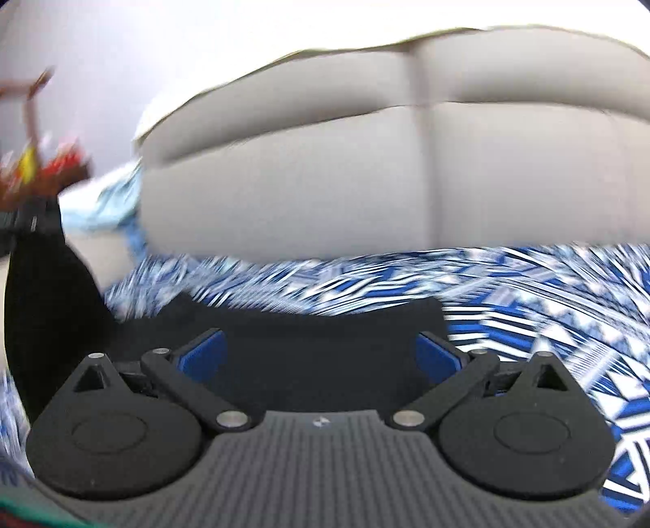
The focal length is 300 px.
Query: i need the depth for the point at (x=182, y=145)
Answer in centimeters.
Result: 59.9
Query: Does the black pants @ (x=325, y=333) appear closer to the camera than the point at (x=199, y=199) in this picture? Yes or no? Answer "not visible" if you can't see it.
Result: Yes.
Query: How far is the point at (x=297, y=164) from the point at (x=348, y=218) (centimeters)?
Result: 12.8
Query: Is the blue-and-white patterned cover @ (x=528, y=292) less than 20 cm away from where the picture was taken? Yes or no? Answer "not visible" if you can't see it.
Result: No.
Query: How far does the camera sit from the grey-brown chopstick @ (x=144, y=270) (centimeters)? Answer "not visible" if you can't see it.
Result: not visible
